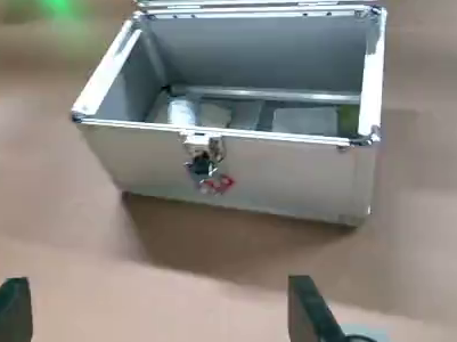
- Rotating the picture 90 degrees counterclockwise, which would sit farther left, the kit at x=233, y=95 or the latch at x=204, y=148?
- the kit
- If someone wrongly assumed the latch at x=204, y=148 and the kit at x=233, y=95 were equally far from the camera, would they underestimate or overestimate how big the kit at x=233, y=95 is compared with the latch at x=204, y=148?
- underestimate
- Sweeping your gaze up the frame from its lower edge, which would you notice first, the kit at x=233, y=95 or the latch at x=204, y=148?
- the latch
